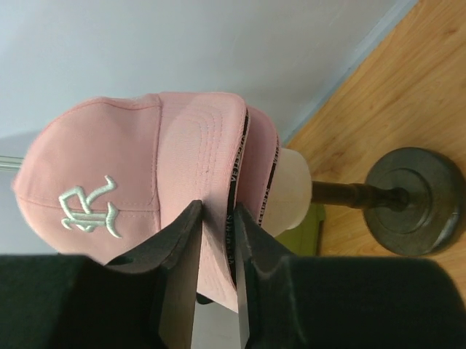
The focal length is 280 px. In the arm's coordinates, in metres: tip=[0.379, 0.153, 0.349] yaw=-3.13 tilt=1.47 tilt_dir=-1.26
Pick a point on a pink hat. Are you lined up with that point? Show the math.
Pink hat: pixel (117, 166)
Going straight down, the gripper lands at: (218, 209)
Error right in the picture ≈ -0.050 m
Error up in the picture ≈ 0.037 m
Picture right, in the arm's axes = (cos(yaw), sin(yaw)) = (cos(-3.13), sin(-3.13)) = (-1.000, -0.012)
Picture up, in the arm's axes = (-sin(yaw), cos(yaw)) = (0.012, -1.000)
Move = error right × picture right + error up × picture up = -0.050 × (-1.000, -0.012) + 0.037 × (0.012, -1.000) = (0.050, -0.036) m
Target = tip + move = (0.379, 0.153) + (0.050, -0.036) = (0.429, 0.117) m
Distance to move = √(0.050² + (-0.036)²) = 0.062 m
Lined up (within 0.02 m)? 0.062 ≥ 0.02, so no
